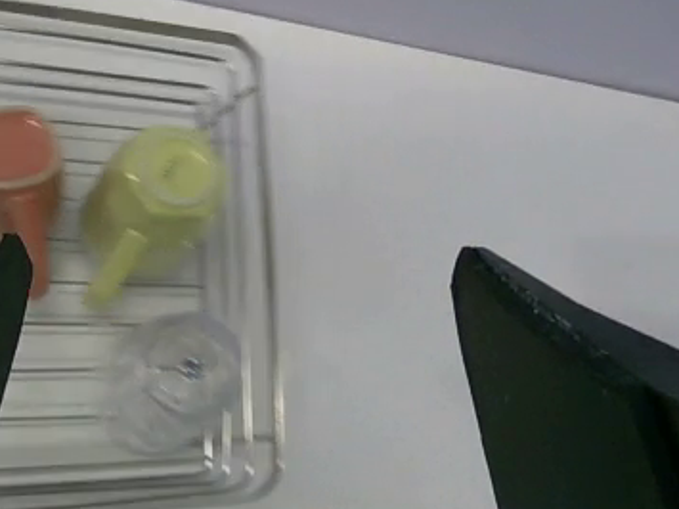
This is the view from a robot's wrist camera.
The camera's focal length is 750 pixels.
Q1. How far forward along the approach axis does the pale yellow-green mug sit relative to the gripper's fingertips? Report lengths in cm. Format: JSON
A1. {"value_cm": 18}

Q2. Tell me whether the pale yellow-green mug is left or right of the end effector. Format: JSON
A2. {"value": "left"}

